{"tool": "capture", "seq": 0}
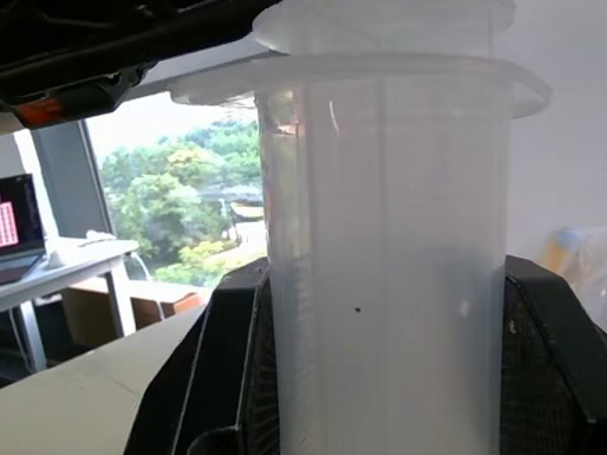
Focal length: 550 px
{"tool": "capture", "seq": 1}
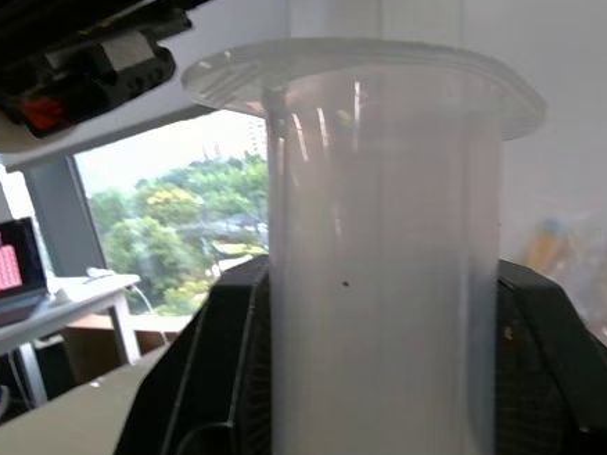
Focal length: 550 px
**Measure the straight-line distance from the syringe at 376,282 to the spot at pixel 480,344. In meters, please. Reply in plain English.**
Straight line: 0.017 m.

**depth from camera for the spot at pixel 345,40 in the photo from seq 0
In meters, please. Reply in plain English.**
0.072 m.

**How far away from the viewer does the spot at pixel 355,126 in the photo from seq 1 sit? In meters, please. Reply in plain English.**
Maybe 0.076 m.

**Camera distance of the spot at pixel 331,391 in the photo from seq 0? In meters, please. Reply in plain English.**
0.078 m.

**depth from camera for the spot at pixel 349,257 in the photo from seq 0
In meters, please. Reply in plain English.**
0.075 m or so.

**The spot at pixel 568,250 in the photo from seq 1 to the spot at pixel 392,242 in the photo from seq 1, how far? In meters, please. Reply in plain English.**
Looks like 0.446 m.

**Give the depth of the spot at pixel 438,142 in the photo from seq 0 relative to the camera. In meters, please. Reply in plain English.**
The depth is 0.072 m.

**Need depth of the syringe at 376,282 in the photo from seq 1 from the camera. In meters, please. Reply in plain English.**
It's roughly 0.076 m from the lens.

